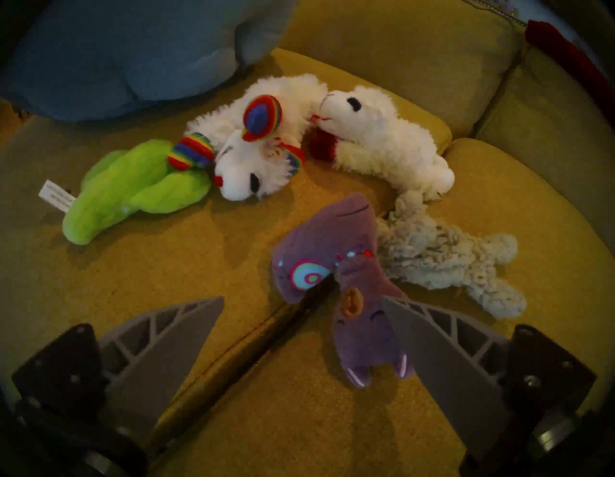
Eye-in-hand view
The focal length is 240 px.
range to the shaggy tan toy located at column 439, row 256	14 centimeters.
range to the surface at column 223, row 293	16 centimeters.
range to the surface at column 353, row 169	23 centimeters.
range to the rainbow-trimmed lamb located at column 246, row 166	16 centimeters.
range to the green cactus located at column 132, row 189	15 centimeters.
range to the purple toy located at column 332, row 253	14 centimeters.
